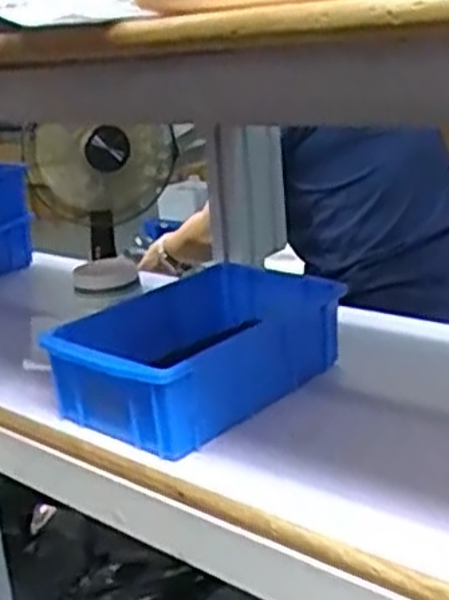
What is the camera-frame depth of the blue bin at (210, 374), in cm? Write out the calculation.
Edges: (57, 405), (344, 288)
Actual span across the line of sight ≈ 22.4 cm
Apparent span = √((344 - 57)² + (405 - 288)²) = 310 px
Focal length ≈ 830 px
Depth = focal length · actual span / apparent span = 830 · 22.4 / 310 = 60.0 cm
